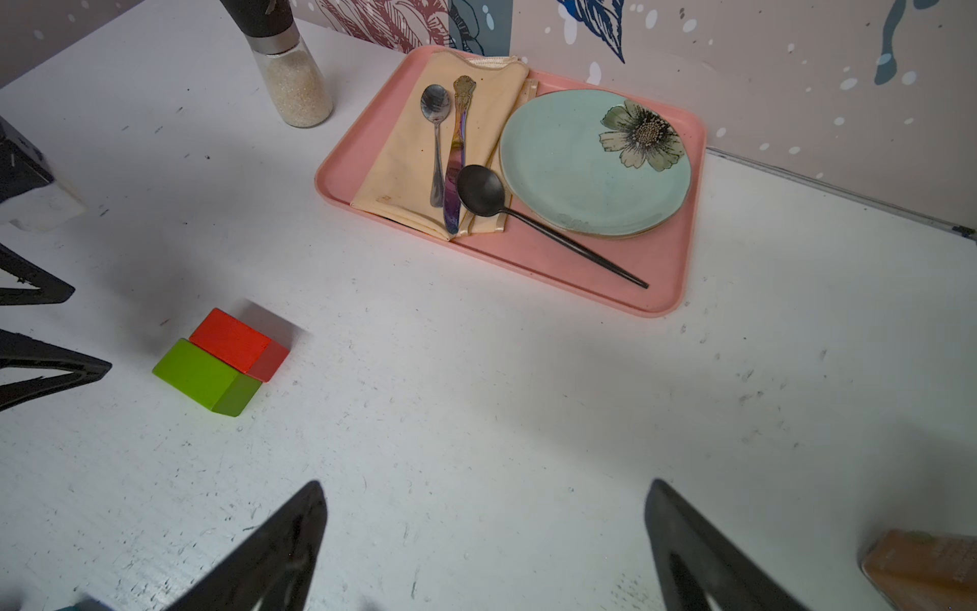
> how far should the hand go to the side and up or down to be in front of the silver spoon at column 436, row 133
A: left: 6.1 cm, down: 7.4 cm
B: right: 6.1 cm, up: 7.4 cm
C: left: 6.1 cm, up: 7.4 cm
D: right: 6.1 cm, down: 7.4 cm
C: left: 6.1 cm, up: 7.4 cm
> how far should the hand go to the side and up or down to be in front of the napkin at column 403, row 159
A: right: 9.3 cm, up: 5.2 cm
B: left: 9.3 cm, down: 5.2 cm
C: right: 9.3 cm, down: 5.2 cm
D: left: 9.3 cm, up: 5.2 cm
D: left: 9.3 cm, up: 5.2 cm
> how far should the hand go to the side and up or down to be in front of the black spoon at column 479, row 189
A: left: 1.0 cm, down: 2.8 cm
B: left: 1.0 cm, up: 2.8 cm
B: left: 1.0 cm, up: 2.8 cm
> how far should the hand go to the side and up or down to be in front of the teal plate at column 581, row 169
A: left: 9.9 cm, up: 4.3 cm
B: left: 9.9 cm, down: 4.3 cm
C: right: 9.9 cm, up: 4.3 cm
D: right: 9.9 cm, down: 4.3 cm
C: right: 9.9 cm, up: 4.3 cm
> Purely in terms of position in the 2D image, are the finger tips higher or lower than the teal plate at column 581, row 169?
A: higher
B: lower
B: lower
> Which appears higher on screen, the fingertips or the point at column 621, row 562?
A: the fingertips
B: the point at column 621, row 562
A: the fingertips
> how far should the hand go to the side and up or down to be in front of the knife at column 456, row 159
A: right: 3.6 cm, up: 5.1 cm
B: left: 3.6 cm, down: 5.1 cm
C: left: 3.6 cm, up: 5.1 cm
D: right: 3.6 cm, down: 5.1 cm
C: left: 3.6 cm, up: 5.1 cm
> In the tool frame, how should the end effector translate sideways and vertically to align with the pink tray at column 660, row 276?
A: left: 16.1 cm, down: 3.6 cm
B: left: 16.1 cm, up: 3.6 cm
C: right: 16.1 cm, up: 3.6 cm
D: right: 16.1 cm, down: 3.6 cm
D: right: 16.1 cm, down: 3.6 cm
